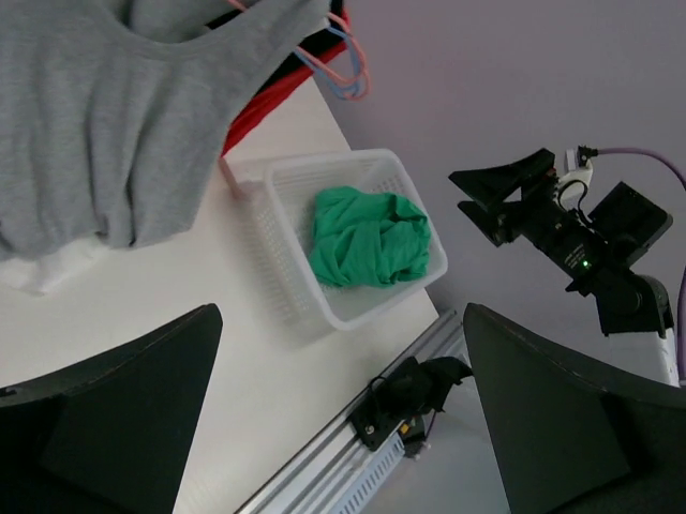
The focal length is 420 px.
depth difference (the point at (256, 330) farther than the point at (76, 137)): 19.6cm
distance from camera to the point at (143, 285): 51.7cm
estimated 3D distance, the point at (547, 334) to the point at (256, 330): 58.9cm
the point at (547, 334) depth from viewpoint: 84.5cm
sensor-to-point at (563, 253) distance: 49.2cm
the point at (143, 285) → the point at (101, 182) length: 14.1cm
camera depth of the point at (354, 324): 59.4cm
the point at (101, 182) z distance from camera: 42.9cm
